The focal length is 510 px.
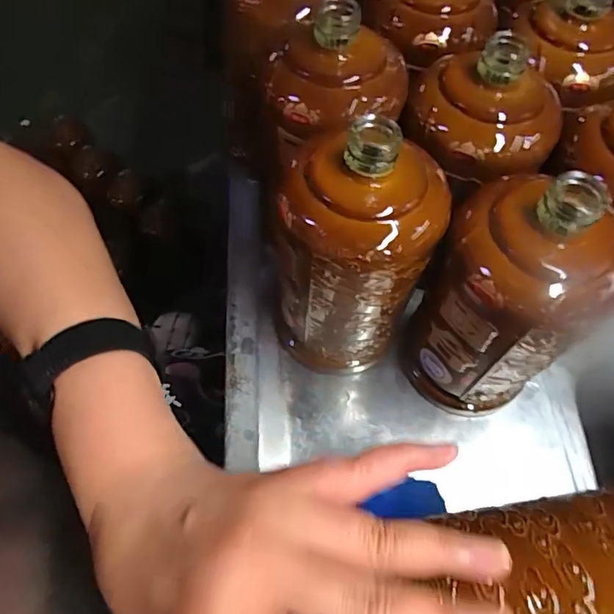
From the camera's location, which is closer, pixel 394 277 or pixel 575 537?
pixel 575 537

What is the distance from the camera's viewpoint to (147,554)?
18.9 centimetres

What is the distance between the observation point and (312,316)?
1.035 feet

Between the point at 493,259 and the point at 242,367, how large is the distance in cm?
19.2

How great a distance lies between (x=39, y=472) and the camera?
266 mm

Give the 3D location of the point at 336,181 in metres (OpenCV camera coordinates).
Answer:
(0.015, -0.063, 0.258)

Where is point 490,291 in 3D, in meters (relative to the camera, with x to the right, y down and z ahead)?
(0.088, -0.008, 0.246)

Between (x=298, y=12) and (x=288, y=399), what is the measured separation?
268mm

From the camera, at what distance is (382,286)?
27.0cm

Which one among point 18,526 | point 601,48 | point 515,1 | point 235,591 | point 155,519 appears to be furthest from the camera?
point 515,1

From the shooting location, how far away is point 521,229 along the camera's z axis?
0.253 metres

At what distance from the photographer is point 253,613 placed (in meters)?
0.165

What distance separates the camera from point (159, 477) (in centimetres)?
21.4

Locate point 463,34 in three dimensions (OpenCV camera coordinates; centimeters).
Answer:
(10.9, -19.0, 35.7)

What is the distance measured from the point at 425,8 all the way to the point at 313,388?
0.899 ft

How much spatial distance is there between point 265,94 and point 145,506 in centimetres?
25.0

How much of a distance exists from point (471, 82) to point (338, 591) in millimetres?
276

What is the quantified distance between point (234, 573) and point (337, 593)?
0.118 feet

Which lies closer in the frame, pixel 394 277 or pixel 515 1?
pixel 394 277

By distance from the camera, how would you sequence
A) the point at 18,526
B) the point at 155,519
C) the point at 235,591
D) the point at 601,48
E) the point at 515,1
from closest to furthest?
the point at 235,591 → the point at 155,519 → the point at 18,526 → the point at 601,48 → the point at 515,1

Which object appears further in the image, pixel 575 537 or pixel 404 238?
pixel 404 238

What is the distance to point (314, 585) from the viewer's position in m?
0.175

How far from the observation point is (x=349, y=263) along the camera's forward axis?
254mm
